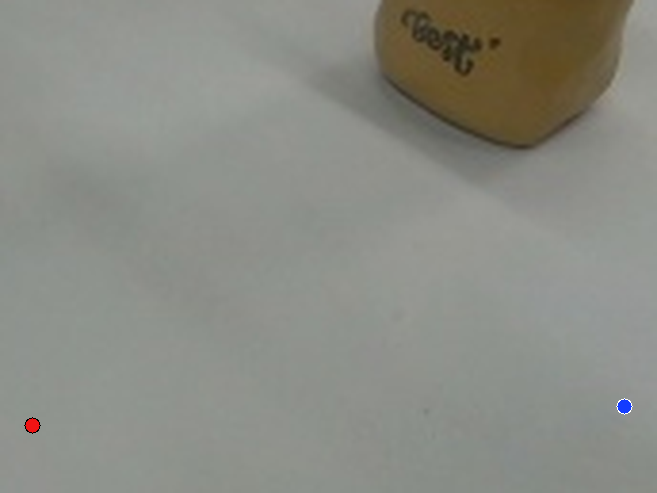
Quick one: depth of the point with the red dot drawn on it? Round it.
The camera is 20 centimetres from the point with the red dot drawn on it.

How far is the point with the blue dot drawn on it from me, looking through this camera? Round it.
21 centimetres, roughly.

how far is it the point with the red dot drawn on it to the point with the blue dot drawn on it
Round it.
The distance is about 15 centimetres.

